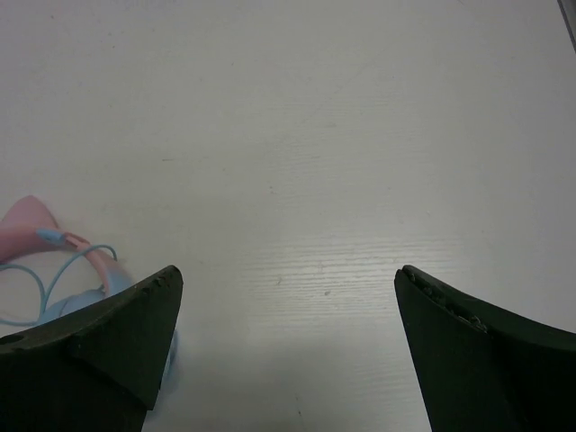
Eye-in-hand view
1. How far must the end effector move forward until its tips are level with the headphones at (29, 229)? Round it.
10 cm
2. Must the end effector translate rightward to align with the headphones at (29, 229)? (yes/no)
no
